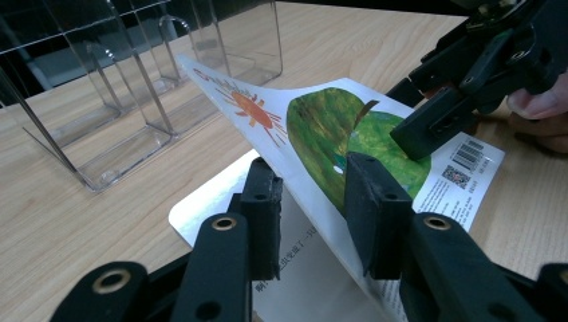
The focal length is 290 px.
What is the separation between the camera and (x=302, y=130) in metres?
0.169

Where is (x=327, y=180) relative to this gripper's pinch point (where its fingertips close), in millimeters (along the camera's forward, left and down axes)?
(21, -10, 1)

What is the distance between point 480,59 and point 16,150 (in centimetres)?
40.5

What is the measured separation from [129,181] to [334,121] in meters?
0.172

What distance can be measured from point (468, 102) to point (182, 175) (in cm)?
20.2

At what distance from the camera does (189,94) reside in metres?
0.344

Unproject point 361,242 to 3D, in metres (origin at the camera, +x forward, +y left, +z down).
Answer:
(0.087, -0.023, 0.024)

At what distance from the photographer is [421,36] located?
396 mm

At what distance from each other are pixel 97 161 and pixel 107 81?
0.088m

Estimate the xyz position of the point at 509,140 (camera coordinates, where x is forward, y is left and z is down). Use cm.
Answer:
(22.3, -17.4, -1.6)

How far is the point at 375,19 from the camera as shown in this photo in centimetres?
47.3

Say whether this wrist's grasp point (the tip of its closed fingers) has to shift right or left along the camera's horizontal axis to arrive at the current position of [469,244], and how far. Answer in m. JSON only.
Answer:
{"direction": "right", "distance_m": 0.030}

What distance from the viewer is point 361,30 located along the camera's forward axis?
1.460 ft

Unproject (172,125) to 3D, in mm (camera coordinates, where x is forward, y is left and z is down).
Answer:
(291, 112, -36)

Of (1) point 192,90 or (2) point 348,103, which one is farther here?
(1) point 192,90

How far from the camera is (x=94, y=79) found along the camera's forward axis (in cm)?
30.0

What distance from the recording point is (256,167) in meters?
0.098

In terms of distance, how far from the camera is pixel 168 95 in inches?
13.74

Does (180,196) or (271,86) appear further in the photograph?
(271,86)

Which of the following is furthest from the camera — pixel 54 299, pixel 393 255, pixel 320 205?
pixel 54 299

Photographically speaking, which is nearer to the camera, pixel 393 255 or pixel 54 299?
pixel 393 255

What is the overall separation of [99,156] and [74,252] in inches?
4.08

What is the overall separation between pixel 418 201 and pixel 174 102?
27.7 centimetres

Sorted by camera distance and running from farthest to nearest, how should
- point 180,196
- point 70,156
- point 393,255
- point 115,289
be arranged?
point 70,156, point 180,196, point 393,255, point 115,289

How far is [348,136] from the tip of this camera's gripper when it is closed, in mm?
80

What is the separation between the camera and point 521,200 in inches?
7.13

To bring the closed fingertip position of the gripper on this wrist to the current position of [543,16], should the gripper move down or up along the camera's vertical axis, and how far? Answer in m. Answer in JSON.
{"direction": "up", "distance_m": 0.081}
